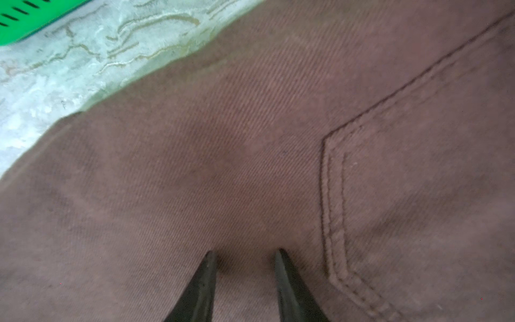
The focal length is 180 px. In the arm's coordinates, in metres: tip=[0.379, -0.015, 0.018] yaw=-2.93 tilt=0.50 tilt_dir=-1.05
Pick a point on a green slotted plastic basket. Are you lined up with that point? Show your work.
Green slotted plastic basket: pixel (38, 11)
Where the gripper would land: (245, 254)
Gap right in the picture ≈ -0.111 m
Gap up in the picture ≈ 0.126 m
Picture right, in the arm's axes = (cos(yaw), sin(yaw)) = (cos(-2.93), sin(-2.93)) = (-0.978, -0.210)
Picture up, in the arm's axes = (-sin(yaw), cos(yaw)) = (0.210, -0.978)
Move = gap right × picture right + gap up × picture up = -0.111 × (-0.978, -0.210) + 0.126 × (0.210, -0.978) = (0.135, -0.100) m
New position = tip + move = (0.379, -0.015) + (0.135, -0.100) = (0.514, -0.115) m
Distance to move = √(0.135² + (-0.100)²) = 0.168 m
Lined up (within 0.02 m)? 0.168 ≥ 0.02, so no
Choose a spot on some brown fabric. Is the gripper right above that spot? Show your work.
Brown fabric: pixel (324, 139)
Where the gripper would land: (245, 254)
Gap right in the picture ≈ 0.040 m
Gap up in the picture ≈ 0.060 m
Picture right, in the arm's axes = (cos(yaw), sin(yaw)) = (cos(-2.93), sin(-2.93)) = (-0.978, -0.210)
Picture up, in the arm's axes = (-sin(yaw), cos(yaw)) = (0.210, -0.978)
Move = gap right × picture right + gap up × picture up = 0.040 × (-0.978, -0.210) + 0.060 × (0.210, -0.978) = (-0.027, -0.067) m
New position = tip + move = (0.379, -0.015) + (-0.027, -0.067) = (0.352, -0.082) m
Distance to move = √((-0.027)² + (-0.067)²) = 0.072 m
Lined up (within 0.02 m)? 0.072 ≥ 0.02, so no
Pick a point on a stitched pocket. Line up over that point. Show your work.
Stitched pocket: pixel (419, 162)
Where the gripper would land: (245, 254)
Gap right in the picture ≈ 0.082 m
Gap up in the picture ≈ 0.049 m
Picture right, in the arm's axes = (cos(yaw), sin(yaw)) = (cos(-2.93), sin(-2.93)) = (-0.978, -0.210)
Picture up, in the arm's axes = (-sin(yaw), cos(yaw)) = (0.210, -0.978)
Move = gap right × picture right + gap up × picture up = 0.082 × (-0.978, -0.210) + 0.049 × (0.210, -0.978) = (-0.070, -0.065) m
New position = tip + move = (0.379, -0.015) + (-0.070, -0.065) = (0.309, -0.080) m
Distance to move = √((-0.070)² + (-0.065)²) = 0.096 m
Lined up to begin with (within 0.02 m)? 0.096 ≥ 0.02, so no
